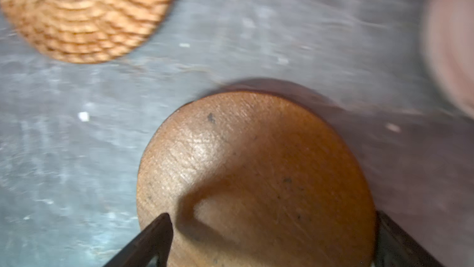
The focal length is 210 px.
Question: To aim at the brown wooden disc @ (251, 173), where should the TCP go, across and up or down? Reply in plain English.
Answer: To aim the arm at the brown wooden disc @ (251, 173), jog it 0.6cm to the left and 2.4cm up.

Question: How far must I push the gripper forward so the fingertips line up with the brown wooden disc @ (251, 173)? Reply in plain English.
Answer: For the fingertips to be even with the brown wooden disc @ (251, 173), the arm must advance 0.6cm.

